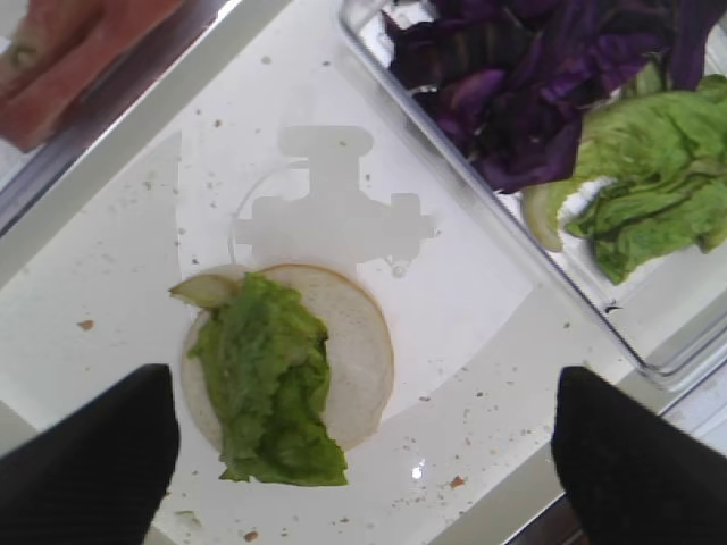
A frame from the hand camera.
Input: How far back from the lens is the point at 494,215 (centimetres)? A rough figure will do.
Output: About 25 cm.
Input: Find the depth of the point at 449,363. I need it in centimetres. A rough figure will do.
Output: Around 27 cm.
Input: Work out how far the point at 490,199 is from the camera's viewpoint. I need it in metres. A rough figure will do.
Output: 0.22 m.
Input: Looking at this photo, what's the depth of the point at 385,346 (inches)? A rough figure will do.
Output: 10 in from the camera.
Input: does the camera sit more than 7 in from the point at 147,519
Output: No.
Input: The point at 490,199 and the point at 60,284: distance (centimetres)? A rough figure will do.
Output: I'd say 19 cm.
